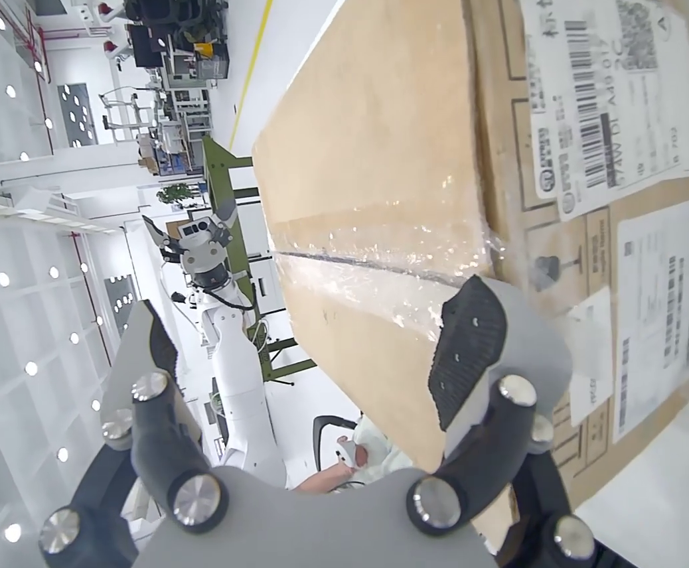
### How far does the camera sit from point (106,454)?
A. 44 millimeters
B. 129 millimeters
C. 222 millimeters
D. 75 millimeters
D. 75 millimeters

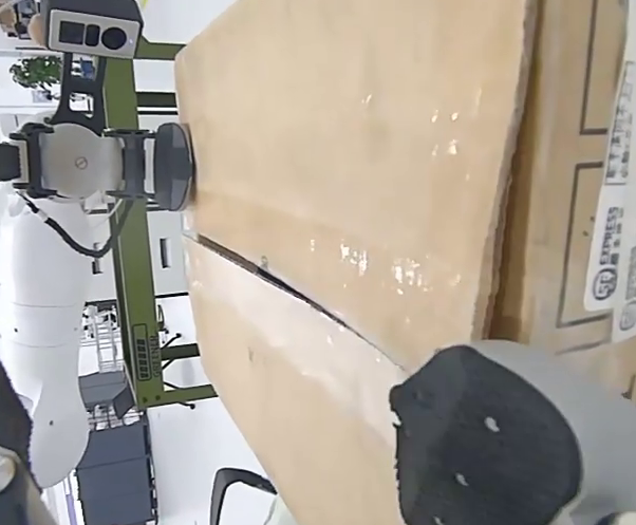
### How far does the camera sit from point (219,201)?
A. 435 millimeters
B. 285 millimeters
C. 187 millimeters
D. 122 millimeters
B. 285 millimeters

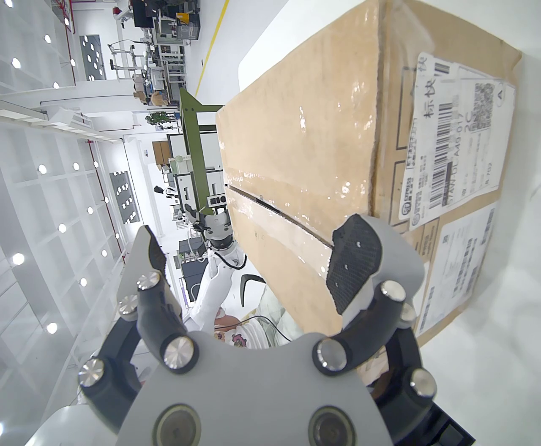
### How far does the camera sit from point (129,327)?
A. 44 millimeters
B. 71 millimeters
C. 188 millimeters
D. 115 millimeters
B. 71 millimeters

